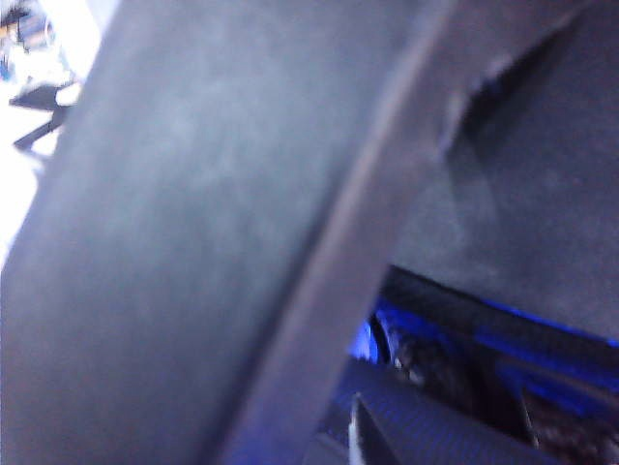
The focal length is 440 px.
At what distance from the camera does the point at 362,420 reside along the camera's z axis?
8.7cm
